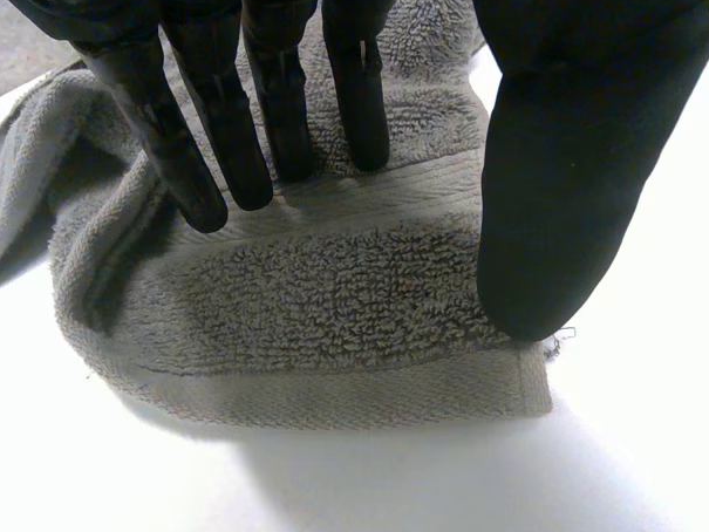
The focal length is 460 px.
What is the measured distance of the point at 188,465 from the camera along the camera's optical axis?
0.250m

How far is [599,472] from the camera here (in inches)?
7.99

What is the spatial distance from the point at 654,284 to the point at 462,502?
15.0 cm

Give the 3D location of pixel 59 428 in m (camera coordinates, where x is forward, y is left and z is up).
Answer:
(0.282, 0.183, -0.101)

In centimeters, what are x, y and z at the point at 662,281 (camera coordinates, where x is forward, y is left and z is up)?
(23.9, -16.2, -0.8)

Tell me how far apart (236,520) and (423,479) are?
98 mm

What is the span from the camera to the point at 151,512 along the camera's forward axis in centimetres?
24.2

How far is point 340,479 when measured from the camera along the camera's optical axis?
0.748ft

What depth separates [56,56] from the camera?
0.630 meters

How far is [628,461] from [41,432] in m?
0.328

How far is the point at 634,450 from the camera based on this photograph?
8.05 inches

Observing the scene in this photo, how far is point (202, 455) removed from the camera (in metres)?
0.252

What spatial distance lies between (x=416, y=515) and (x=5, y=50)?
0.731m

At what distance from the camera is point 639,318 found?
0.765 feet

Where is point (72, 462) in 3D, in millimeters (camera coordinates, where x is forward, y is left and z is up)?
(268, 167, -116)

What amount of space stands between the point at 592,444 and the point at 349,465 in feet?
0.380

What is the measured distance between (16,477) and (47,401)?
45 millimetres

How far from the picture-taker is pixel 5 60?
60.1cm
